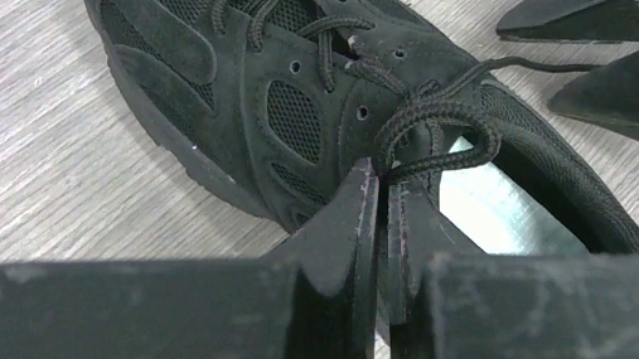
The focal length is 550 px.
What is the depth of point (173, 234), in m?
0.230
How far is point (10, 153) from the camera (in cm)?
22.2
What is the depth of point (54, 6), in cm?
23.9
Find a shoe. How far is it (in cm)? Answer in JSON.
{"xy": [289, 77], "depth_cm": 17.7}
